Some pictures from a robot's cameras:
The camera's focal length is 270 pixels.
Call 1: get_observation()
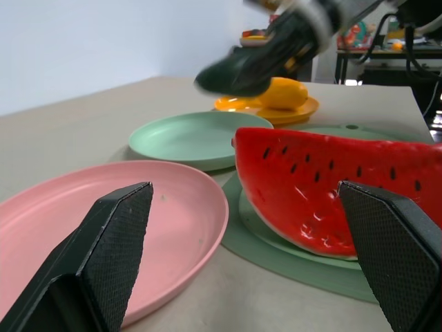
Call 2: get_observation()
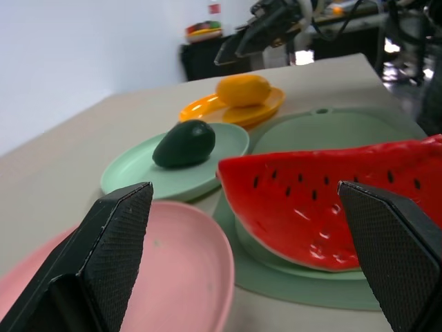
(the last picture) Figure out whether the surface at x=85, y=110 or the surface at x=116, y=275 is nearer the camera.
The surface at x=116, y=275
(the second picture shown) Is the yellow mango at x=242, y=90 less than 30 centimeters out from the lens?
No
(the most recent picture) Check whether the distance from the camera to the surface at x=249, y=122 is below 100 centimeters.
Yes
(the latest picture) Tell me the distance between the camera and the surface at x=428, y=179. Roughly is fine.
~15 centimeters
